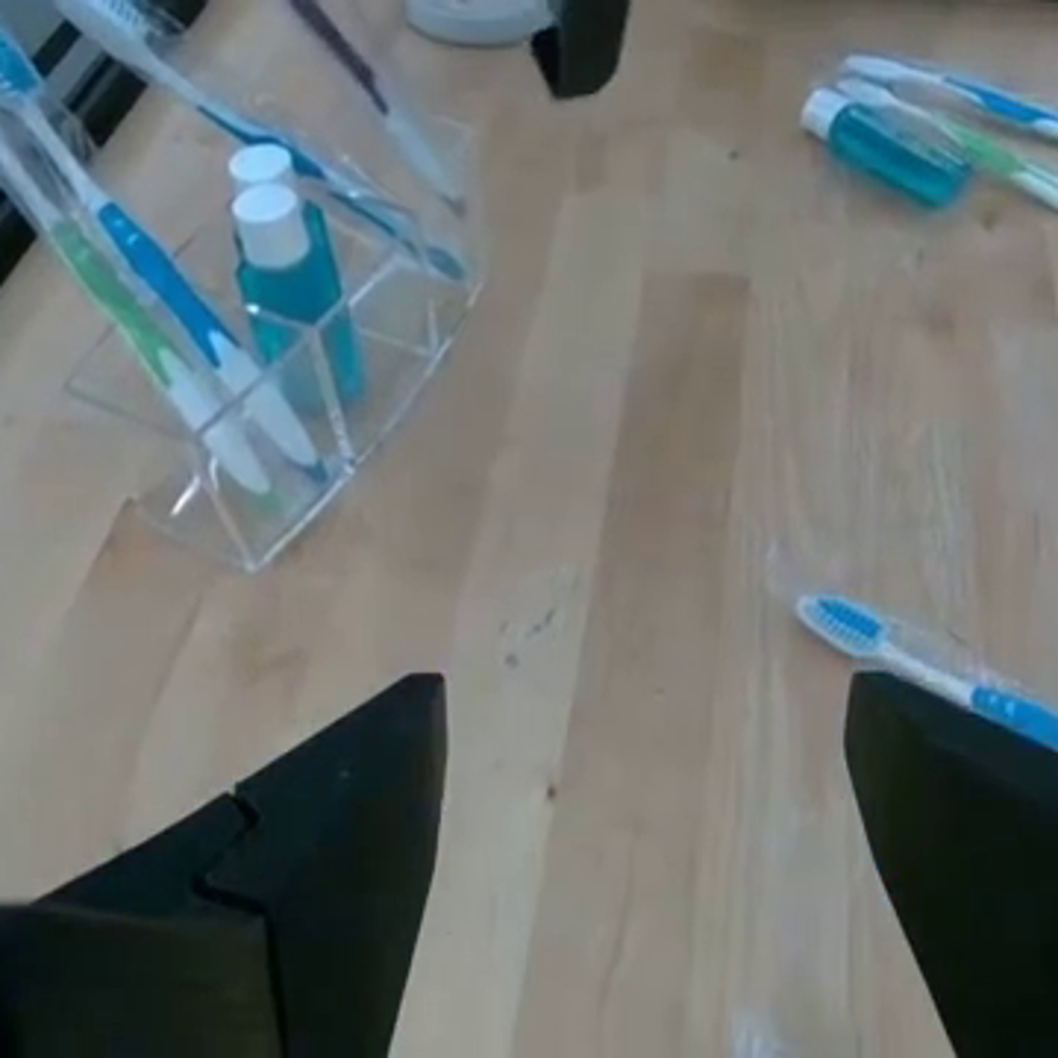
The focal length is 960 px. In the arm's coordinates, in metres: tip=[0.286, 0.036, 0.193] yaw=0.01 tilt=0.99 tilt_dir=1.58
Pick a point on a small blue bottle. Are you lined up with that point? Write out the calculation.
Small blue bottle: pixel (289, 263)
Going straight down, the gripper lands at: (595, 1026)
Error right in the image ≈ -0.106 m
Error up in the image ≈ 0.231 m
Image right, in the arm's axes = (cos(yaw), sin(yaw)) = (cos(0.01), sin(0.01)) = (1.000, 0.010)
Image up, in the arm's axes = (-sin(yaw), cos(yaw)) = (-0.010, 1.000)
Move = error right × image right + error up × image up = -0.106 × (1.000, 0.010) + 0.231 × (-0.010, 1.000) = (-0.108, 0.230) m
New position = tip + move = (0.286, 0.036) + (-0.108, 0.230) = (0.178, 0.266) m
Length of the move = √((-0.108)² + 0.230²) = 0.254 m
Lined up (within 0.02 m)? 0.254 ≥ 0.02, so no
